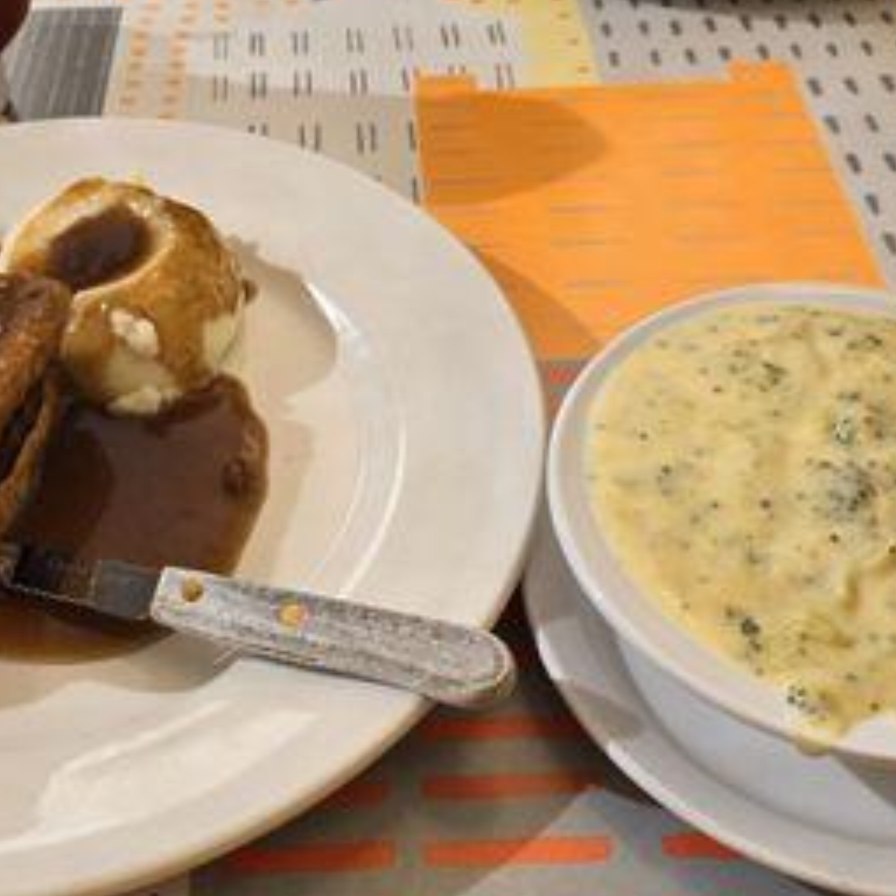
Estimate the distance between the camera and the broccoli cheddar soup. Give it in cm. Just the number. 38.6
Depth to the dinner knife, please. Give it in cm. Just the number. 40.4
Which is further into the scene, point 687,64 or the white plate seen at 36,743? point 687,64
Farther one, point 180,12 or point 120,684? point 180,12
